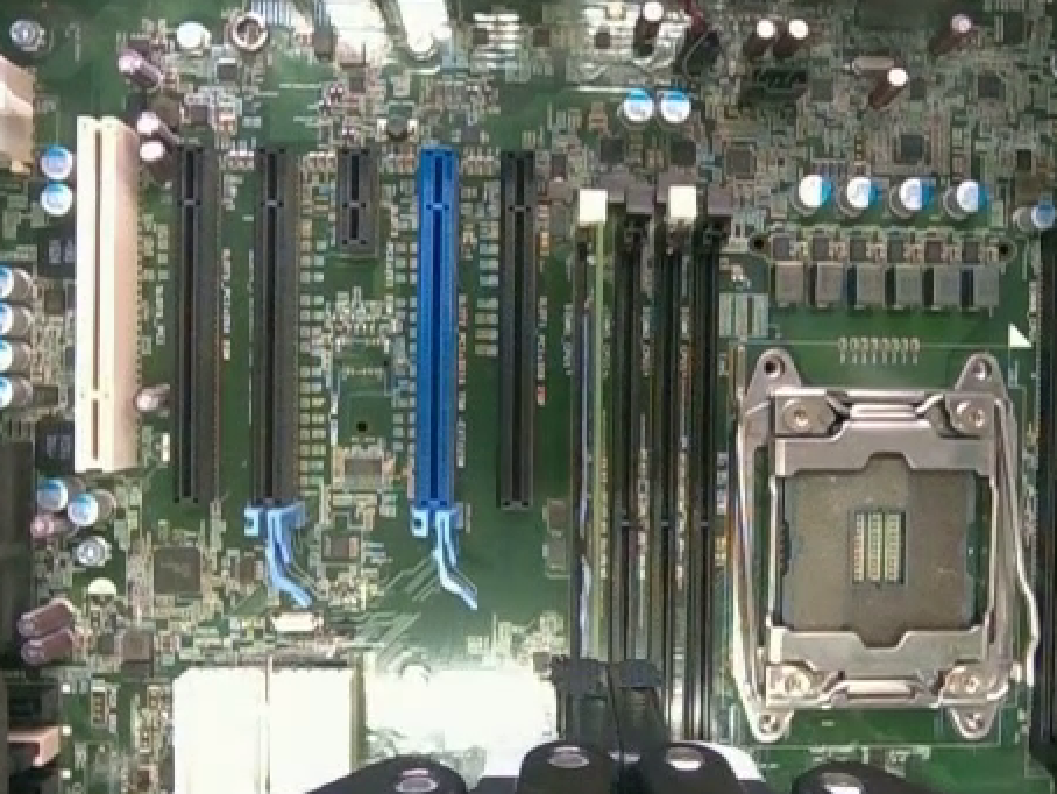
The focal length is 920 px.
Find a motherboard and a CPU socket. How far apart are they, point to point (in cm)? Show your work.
Motherboard: pixel (469, 345), depth ≈ 23.9 cm
CPU socket: pixel (883, 590), depth ≈ 24.2 cm
Gap across the image ≈ 12.7 cm
Depth gap = 24.2 - 23.9 = 0.3 cm
Distance = sqrt(gap across the image^2 + depth gap^2) = sqrt(12.7^2 + 0.3^2) = 12.7 cm
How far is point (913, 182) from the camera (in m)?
0.236
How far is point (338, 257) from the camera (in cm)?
23.8
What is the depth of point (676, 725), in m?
0.240
